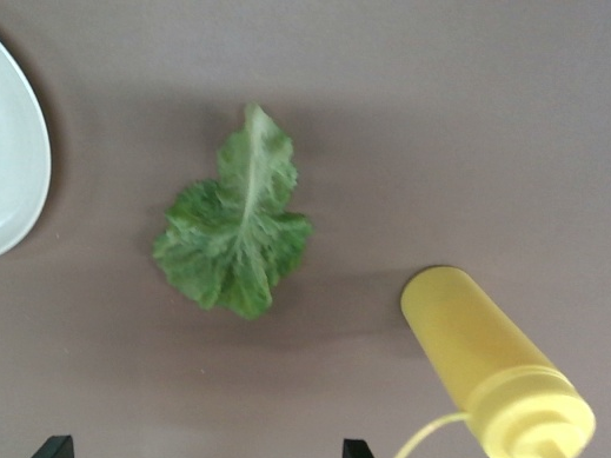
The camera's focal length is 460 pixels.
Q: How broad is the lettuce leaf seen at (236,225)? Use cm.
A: 10.7
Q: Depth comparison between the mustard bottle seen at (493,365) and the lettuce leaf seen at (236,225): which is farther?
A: lettuce leaf
